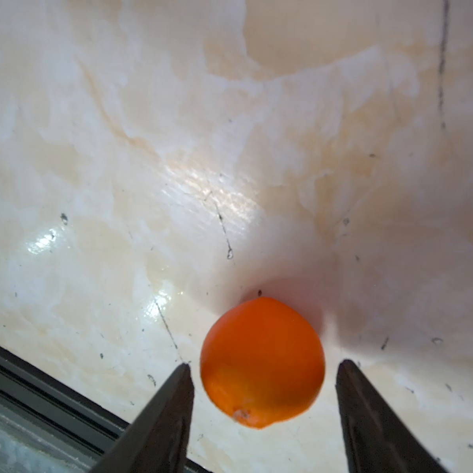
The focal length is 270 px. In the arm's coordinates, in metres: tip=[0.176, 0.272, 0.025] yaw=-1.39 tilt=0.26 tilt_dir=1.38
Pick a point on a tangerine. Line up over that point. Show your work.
Tangerine: pixel (263, 357)
Spot straight below the gripper: (268, 379)
Gap right in the picture ≈ 0.000 m
Gap up in the picture ≈ 0.016 m
Picture right, in the arm's axes = (cos(yaw), sin(yaw)) = (cos(-1.39), sin(-1.39)) = (0.180, -0.984)
Picture up, in the arm's axes = (-sin(yaw), cos(yaw)) = (0.984, 0.180)
Move = gap right · picture right + gap up · picture up = 0.000 · (0.180, -0.984) + 0.016 · (0.984, 0.180) = (0.016, 0.003) m
New position = tip + move = (0.176, 0.272) + (0.016, 0.003) = (0.192, 0.275) m
Length of the move = √(0.016² + 0.003²) = 0.016 m
Lined up before moving (within 0.02 m)? 0.016 < 0.02, so yes
